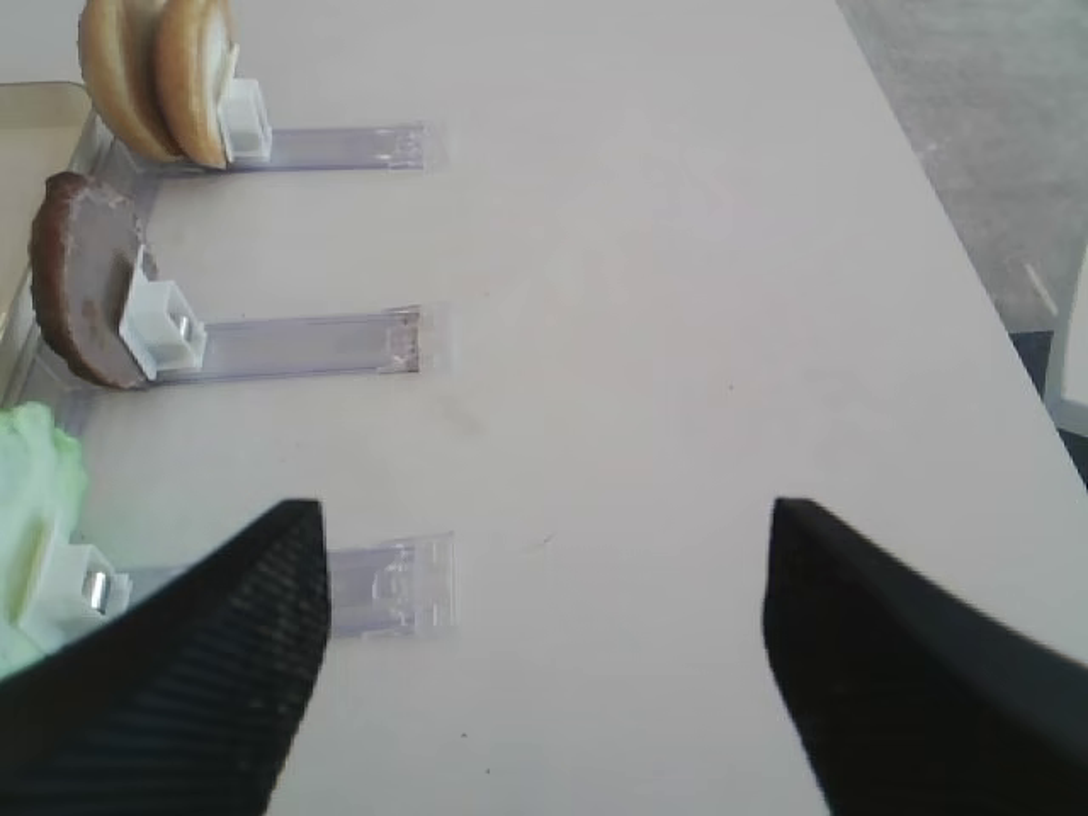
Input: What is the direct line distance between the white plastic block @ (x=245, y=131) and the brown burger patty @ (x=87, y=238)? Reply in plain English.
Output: Around 15.4 centimeters, point to point.
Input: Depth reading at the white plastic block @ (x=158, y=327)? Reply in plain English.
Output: 36.3 centimeters.
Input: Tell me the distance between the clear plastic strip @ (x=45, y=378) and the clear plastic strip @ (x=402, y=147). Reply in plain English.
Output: I'd say 22.5 centimeters.
